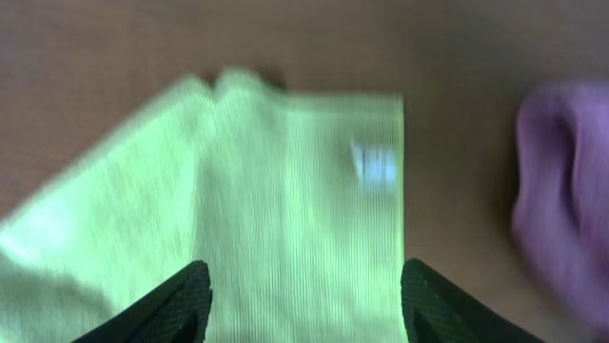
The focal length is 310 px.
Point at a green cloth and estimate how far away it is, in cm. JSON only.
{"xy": [216, 182], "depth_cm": 20.5}
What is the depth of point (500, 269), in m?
0.21
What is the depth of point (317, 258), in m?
0.20
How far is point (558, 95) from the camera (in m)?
0.22
